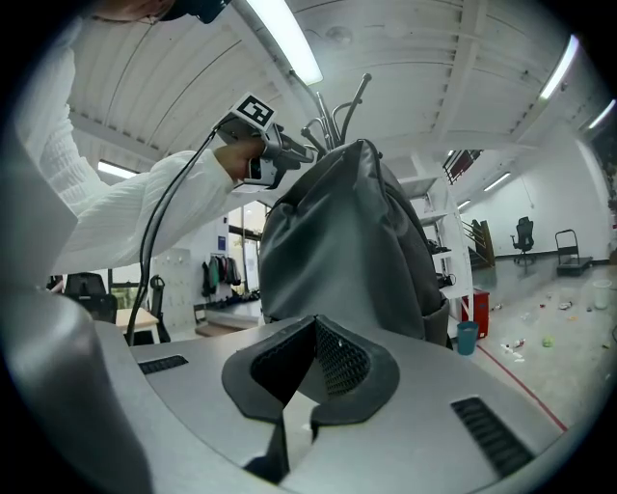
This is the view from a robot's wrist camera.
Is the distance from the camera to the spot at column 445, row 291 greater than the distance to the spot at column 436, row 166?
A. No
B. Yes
A
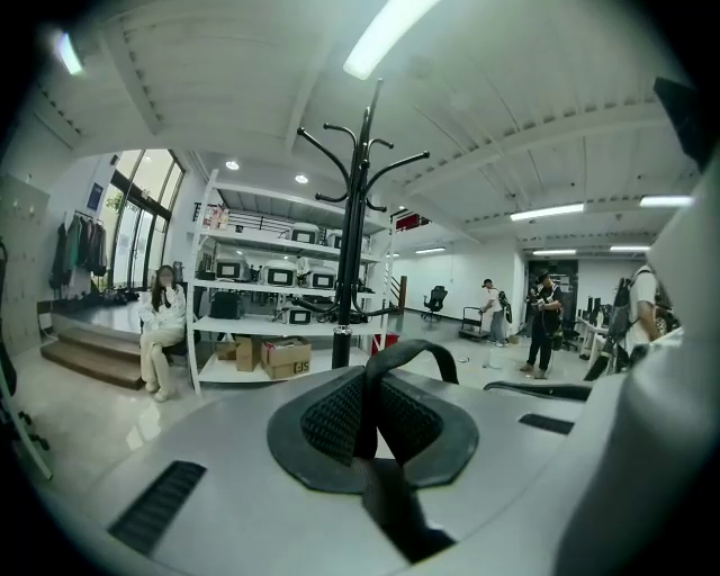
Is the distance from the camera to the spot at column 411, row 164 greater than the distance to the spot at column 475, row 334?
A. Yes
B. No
B
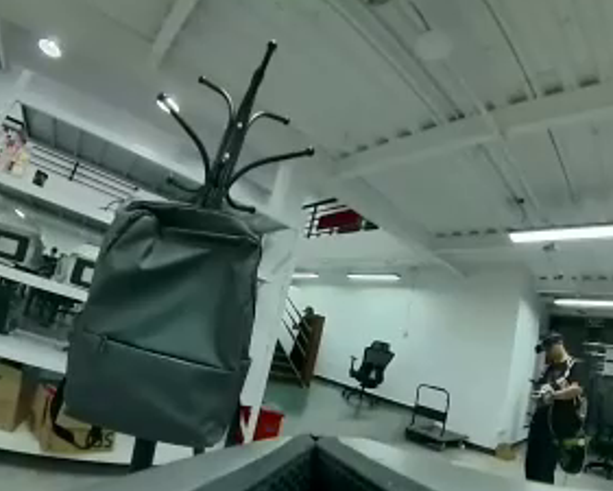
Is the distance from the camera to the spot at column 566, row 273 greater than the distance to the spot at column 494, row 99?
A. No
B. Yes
B
